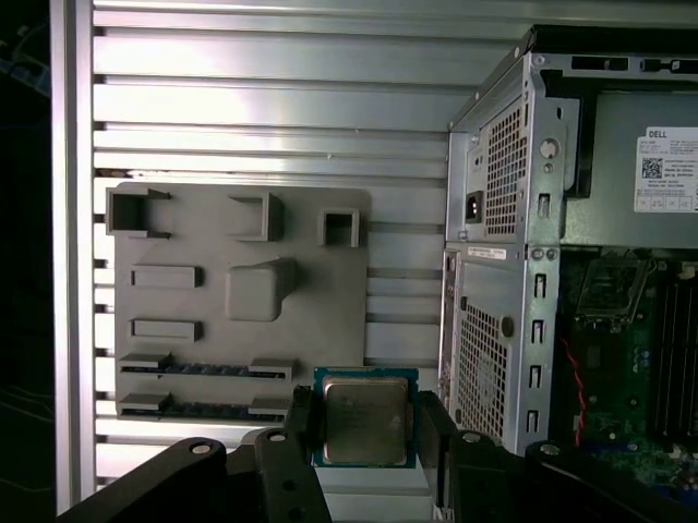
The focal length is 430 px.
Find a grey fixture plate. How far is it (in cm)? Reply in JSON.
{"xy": [241, 283], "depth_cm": 23.2}
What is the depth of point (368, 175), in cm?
37.2
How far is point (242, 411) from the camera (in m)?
0.370
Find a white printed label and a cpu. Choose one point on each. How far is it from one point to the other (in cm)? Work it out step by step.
White printed label: pixel (665, 168), depth: about 21.5 cm
Cpu: pixel (364, 418), depth: about 15.1 cm
Gap across the image: about 18.6 cm
Depth gap = 21.5 - 15.1 = 6.4 cm
Straight-line distance = sqrt(gap across the image^2 + depth gap^2) = sqrt(18.6^2 + 6.4^2) = 19.7 cm
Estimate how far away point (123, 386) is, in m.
0.380
